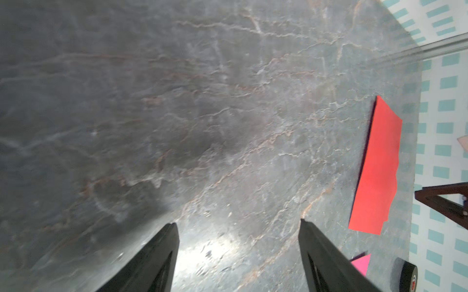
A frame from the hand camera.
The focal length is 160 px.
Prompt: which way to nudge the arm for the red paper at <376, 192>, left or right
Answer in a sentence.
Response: From the hand's current position, the red paper at <376, 192> is to the right.

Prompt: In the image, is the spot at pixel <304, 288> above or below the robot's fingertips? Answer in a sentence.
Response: In the image, the spot at pixel <304, 288> is below the robot's fingertips.

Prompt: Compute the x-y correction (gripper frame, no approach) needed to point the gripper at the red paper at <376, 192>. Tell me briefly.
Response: It's 25.7 cm to the right and 12.5 cm down.

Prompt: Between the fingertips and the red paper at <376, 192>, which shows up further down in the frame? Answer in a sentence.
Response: In the frame, the fingertips appear further down.

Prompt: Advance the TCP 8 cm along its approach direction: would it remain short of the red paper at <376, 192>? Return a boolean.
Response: True

